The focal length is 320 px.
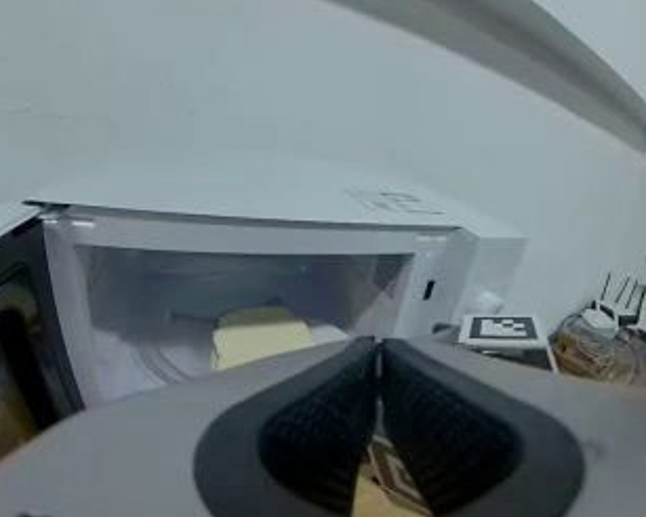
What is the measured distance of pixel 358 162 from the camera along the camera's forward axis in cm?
73.1

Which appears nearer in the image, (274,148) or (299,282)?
(299,282)

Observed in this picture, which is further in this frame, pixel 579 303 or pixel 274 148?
pixel 579 303

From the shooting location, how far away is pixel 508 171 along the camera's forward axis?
905 millimetres

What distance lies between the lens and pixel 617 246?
146.5 cm

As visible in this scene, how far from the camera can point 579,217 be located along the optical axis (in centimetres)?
117.2

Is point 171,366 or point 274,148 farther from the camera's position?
point 274,148

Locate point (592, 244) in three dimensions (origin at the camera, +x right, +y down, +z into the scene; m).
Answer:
(1.383, -0.003, 1.316)

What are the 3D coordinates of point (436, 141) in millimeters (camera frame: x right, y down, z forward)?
(303, -309, 774)

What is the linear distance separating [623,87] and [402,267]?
4.401 ft

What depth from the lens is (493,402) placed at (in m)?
0.07

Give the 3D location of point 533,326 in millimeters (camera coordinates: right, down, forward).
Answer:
(162, 61, 222)

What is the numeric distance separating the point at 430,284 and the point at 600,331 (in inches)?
62.48

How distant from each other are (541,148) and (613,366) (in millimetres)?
1267

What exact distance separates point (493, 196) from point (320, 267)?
2.301ft

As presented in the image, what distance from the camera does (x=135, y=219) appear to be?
0.21m

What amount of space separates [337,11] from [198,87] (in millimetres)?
342

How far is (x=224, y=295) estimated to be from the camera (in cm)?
48.6

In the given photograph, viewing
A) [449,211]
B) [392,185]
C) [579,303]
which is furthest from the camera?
[579,303]

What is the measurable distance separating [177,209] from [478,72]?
87.7 cm

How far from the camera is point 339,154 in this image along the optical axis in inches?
27.84

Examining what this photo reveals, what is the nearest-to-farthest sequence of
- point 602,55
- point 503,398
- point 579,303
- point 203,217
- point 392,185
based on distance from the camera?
point 503,398 → point 203,217 → point 392,185 → point 602,55 → point 579,303

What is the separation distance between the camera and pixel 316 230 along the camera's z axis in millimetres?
251
